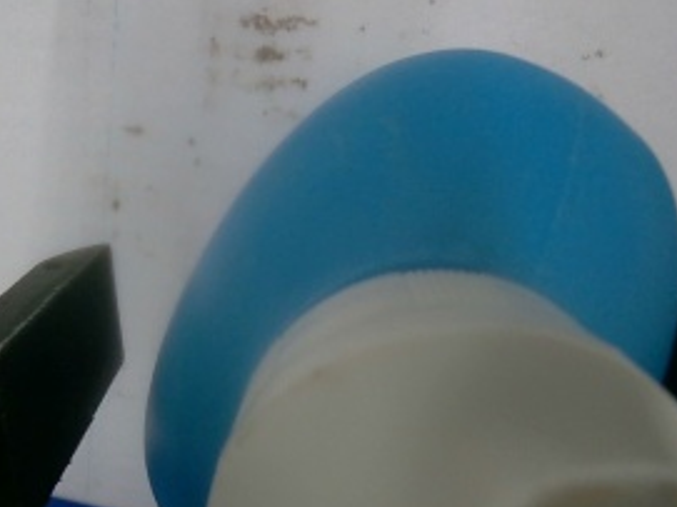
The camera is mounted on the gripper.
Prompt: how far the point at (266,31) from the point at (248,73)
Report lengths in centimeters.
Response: 1.7 cm

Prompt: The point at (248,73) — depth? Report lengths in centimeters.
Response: 20.5 cm

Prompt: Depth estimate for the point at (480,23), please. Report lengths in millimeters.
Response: 202 mm

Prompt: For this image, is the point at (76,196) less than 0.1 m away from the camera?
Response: no

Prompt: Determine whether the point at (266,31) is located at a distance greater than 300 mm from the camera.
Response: no

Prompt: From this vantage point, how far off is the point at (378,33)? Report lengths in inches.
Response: 8.0 in

